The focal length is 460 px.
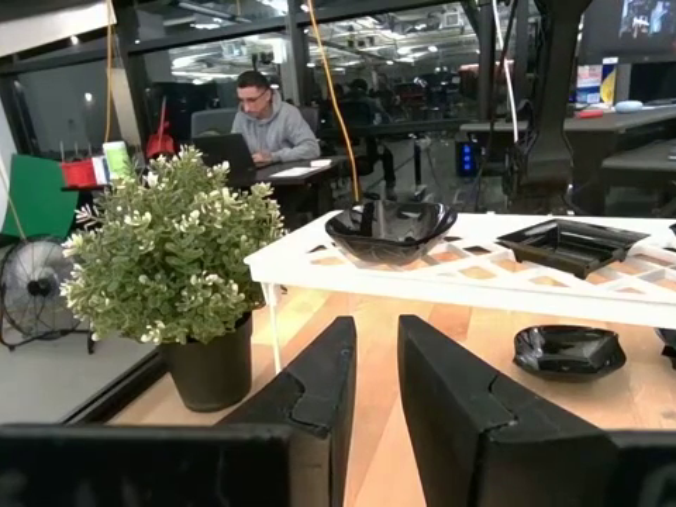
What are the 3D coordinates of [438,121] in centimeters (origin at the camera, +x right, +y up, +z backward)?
(75.5, 98.6, -342.8)

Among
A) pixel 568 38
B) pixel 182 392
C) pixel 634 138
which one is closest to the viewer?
pixel 182 392

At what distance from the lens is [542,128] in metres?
0.63

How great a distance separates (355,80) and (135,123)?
2012mm

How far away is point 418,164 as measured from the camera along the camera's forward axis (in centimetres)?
337.3

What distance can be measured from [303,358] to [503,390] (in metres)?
0.03

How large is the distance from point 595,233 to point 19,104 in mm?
5312

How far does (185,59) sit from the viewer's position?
12.683ft

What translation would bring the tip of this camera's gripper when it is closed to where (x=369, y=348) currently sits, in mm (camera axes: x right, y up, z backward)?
(23, -78, -362)

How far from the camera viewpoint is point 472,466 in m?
0.06

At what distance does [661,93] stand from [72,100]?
4447mm

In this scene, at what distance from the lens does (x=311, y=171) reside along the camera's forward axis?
7.714 ft

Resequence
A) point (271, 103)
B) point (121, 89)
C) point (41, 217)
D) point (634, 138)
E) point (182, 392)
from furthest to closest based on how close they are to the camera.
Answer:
point (121, 89) → point (41, 217) → point (271, 103) → point (634, 138) → point (182, 392)

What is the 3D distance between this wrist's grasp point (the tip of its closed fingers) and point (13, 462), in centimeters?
8.3

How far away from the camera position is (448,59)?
134.22 inches

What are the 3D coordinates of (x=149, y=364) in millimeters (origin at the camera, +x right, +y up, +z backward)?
(-196, -115, -472)

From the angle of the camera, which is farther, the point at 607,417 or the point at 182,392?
the point at 182,392

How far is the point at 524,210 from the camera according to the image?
710 mm

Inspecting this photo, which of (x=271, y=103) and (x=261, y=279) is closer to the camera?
(x=261, y=279)

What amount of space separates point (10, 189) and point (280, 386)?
4337 millimetres

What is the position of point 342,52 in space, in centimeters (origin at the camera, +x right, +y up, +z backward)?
(3.8, 153.9, -350.6)

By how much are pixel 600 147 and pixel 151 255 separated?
47.58 inches

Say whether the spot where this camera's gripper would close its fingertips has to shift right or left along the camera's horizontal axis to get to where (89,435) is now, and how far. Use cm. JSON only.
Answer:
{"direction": "left", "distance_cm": 2.8}

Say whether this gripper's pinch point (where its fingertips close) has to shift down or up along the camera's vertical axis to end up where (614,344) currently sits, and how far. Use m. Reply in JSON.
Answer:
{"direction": "down", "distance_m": 0.058}

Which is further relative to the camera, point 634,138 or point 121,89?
point 121,89

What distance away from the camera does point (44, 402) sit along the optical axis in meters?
2.01

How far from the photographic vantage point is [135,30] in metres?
3.85
